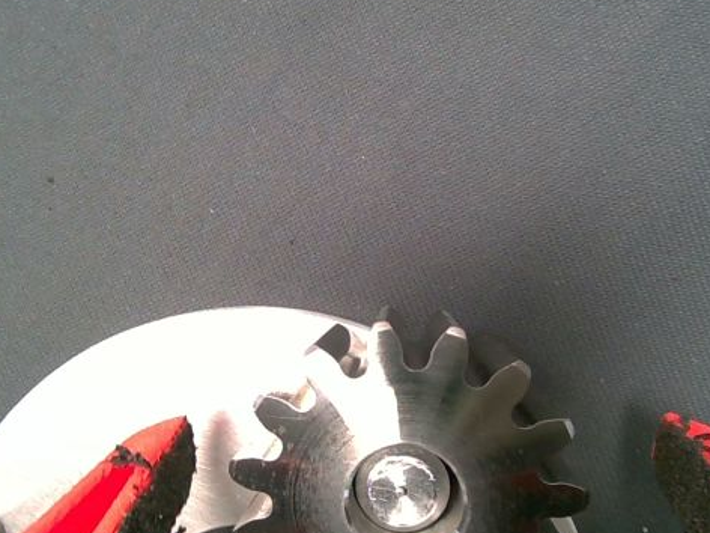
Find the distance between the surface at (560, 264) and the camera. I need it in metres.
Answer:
Around 0.115 m
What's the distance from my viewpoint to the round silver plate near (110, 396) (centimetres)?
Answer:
Around 11.8 cm
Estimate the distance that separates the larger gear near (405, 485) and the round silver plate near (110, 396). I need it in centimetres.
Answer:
Around 6.8 cm
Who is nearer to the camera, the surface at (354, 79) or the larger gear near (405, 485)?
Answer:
The larger gear near (405, 485)
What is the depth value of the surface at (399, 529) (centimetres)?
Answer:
Around 8.2 cm
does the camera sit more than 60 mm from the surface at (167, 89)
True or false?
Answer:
True
